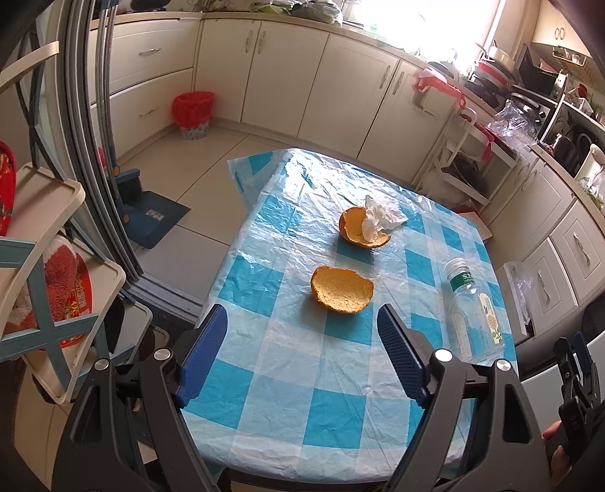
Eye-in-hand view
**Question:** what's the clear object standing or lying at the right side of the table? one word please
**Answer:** bottle

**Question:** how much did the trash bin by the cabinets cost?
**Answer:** i can't tell what it cost from a photo.

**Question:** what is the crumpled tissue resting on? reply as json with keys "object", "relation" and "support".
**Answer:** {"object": "crumpled tissue", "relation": "on", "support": "orange peel"}

**Question:** Which lies at the greater depth: the red-lined trash bin at <193, 114> or the white shelf rack at <104, 277>?
**Answer:** The red-lined trash bin

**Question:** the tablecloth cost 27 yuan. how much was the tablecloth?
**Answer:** 27 yuan

